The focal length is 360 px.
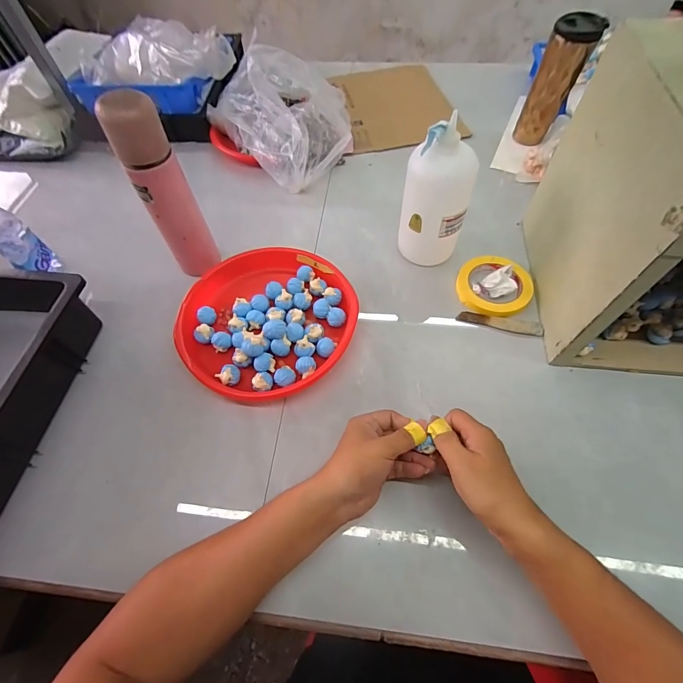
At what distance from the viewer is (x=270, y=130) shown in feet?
2.192

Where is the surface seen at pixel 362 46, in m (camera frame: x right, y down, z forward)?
(0.103, -1.415, 1.735)

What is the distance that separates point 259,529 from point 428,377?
27.9cm

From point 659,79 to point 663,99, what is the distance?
0.022 m

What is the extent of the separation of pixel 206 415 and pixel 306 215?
0.395 meters

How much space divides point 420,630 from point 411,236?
1.583 feet

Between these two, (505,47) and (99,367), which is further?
(505,47)

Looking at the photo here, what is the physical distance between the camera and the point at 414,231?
534mm

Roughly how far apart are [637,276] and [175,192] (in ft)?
1.771

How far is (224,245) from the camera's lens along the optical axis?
24.56 inches

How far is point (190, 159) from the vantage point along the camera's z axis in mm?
739

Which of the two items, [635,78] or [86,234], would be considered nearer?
[635,78]

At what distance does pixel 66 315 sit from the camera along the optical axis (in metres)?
0.464

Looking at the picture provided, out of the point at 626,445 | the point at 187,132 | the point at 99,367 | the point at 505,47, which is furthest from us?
the point at 505,47

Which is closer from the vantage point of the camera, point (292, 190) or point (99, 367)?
point (99, 367)

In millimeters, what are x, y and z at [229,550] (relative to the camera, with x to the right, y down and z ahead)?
(-102, 191, 330)

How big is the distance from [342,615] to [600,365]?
17.11 inches

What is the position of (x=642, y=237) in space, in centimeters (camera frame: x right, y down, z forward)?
(28.1, -9.7, 33.8)

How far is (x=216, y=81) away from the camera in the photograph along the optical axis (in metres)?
0.775

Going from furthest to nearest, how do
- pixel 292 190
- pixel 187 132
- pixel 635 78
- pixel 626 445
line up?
pixel 187 132
pixel 292 190
pixel 626 445
pixel 635 78

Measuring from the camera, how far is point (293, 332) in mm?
508

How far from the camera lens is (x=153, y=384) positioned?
505mm

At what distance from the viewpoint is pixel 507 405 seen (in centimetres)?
47.1
